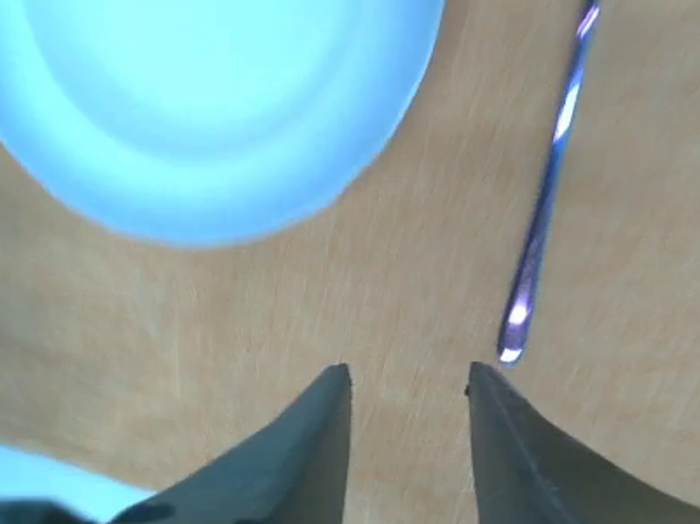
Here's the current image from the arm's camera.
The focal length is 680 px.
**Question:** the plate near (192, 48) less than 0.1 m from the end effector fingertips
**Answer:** nope

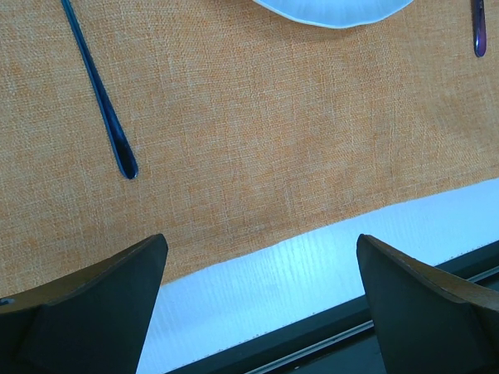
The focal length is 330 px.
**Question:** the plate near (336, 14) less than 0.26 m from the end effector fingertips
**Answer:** yep

